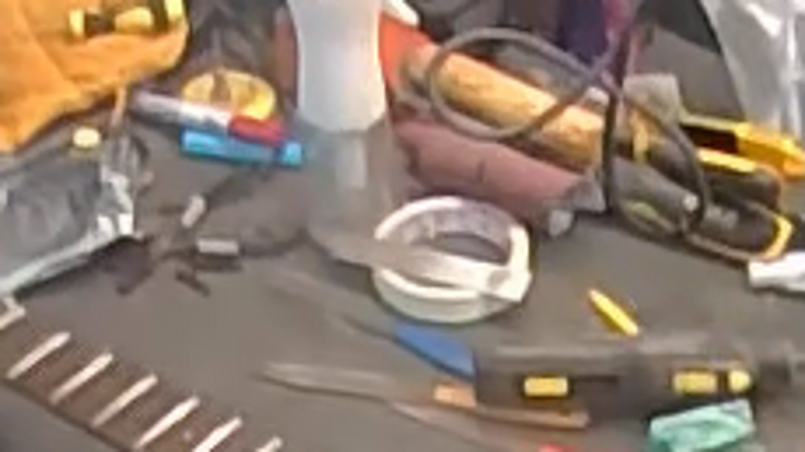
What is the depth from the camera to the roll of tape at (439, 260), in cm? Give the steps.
Edge pixels: (364, 260), (531, 260)
Actual span across the view ≈ 9.9 cm
Span in pixels = 531 - 364 = 167 px
Focal length ≈ 1950 px
Depth = focal length · actual span / span in pixels = 1950 · 9.9 / 167 = 115.6 cm
